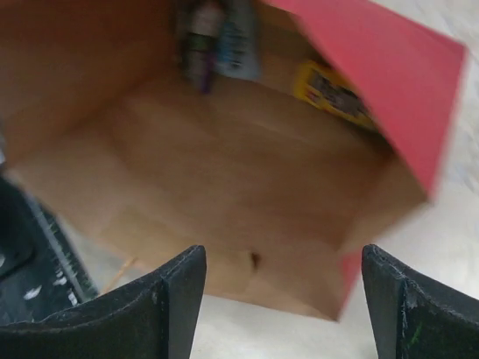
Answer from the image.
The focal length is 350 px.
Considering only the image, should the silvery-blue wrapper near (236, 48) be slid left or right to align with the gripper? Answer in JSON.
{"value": "right"}
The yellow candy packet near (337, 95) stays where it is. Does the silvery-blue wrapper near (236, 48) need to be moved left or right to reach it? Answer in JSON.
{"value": "right"}
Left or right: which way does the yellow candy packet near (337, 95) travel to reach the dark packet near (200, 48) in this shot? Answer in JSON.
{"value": "left"}
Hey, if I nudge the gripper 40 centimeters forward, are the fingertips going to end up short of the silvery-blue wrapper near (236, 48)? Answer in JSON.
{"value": false}
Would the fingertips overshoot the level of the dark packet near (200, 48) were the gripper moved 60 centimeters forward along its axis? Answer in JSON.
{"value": true}
